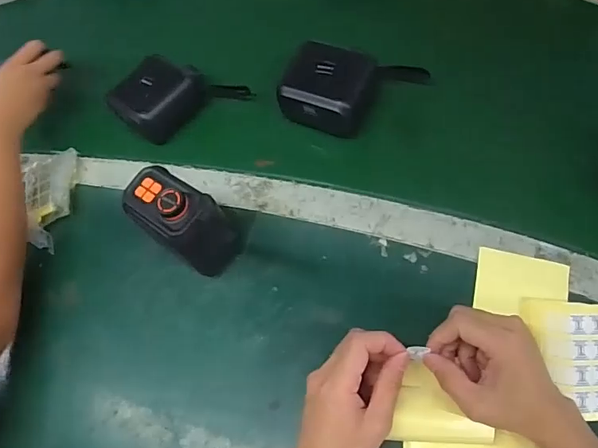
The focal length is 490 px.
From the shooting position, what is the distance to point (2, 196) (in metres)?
0.449

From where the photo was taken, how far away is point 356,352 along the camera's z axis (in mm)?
331

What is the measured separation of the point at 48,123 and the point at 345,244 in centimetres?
52.8

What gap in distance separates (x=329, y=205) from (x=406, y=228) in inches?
3.08

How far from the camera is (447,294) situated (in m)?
0.418

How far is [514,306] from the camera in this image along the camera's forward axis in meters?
0.404

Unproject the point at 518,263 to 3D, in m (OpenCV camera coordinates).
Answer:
(0.206, 0.025, 0.420)

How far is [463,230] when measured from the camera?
44.4 centimetres

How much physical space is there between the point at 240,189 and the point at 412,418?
28.1cm

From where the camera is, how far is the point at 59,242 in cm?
51.8

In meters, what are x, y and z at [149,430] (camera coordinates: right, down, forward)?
(-0.129, 0.186, 0.396)

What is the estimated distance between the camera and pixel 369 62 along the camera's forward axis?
0.494 metres

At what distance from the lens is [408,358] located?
13.75 inches

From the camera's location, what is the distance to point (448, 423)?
1.110 feet

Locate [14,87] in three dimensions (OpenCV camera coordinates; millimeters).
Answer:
(-320, -179, 500)
